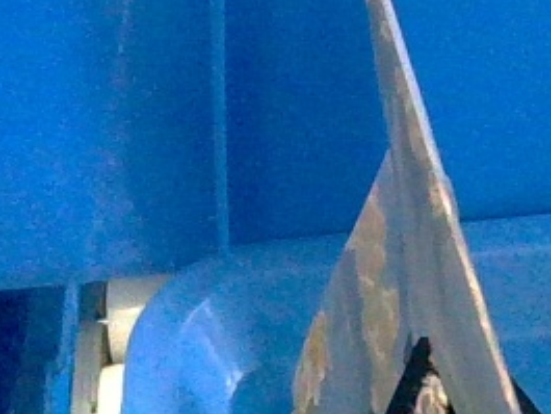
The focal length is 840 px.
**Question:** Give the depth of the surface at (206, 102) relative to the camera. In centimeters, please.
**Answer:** 20.7

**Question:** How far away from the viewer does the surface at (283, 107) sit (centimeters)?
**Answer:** 21.1

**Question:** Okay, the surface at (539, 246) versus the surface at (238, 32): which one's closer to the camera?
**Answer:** surface at (238, 32)

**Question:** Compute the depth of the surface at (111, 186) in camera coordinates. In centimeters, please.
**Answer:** 22.3

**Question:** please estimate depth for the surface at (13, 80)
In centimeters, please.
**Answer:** 19.7

